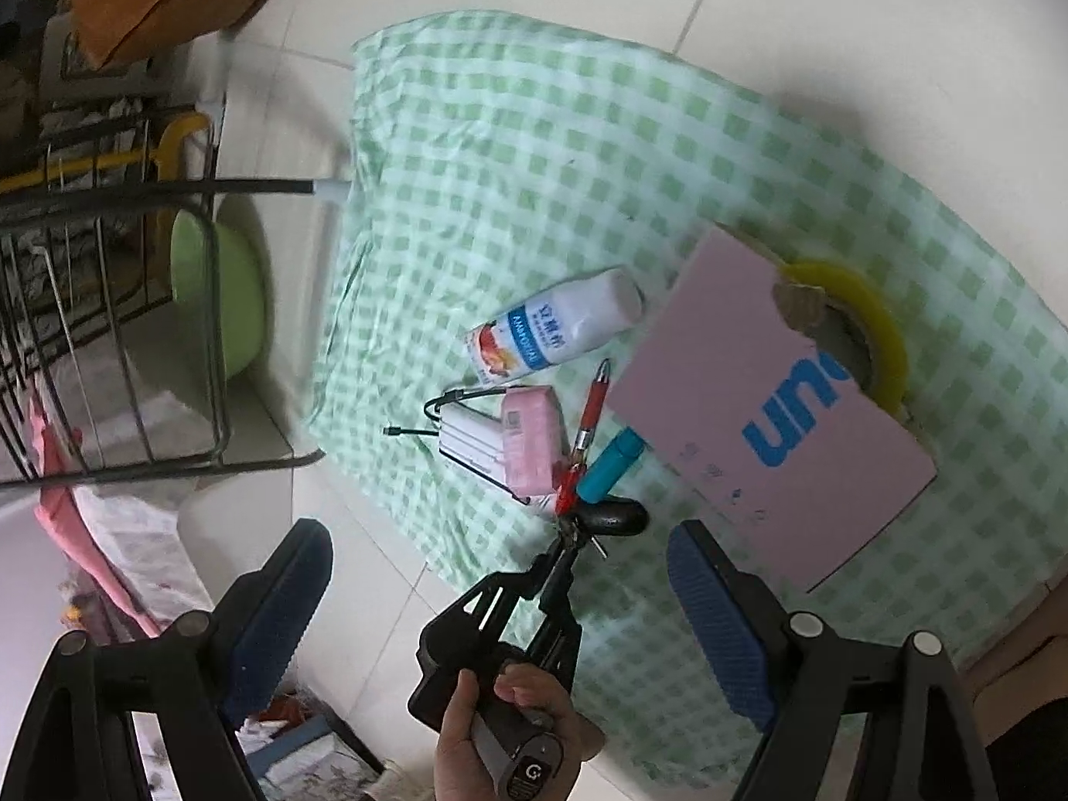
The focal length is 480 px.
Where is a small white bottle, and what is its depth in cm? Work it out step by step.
Position in the image: (568, 319)
Endpoints: (541, 293), (569, 358)
Span in the image = sqrt((569 - 541)**2 + (358 - 293)**2) = 71 px
True span ~ 4.5 cm
Depth = focal length * true span / span in the image = 480 * 4.5 / 71 = 30.4 cm
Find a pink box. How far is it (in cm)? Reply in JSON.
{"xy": [758, 417], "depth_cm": 18.1}
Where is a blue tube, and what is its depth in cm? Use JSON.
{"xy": [624, 448], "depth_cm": 31.7}
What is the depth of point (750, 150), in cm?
20.9
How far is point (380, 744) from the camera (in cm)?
121.0
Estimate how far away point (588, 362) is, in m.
0.334
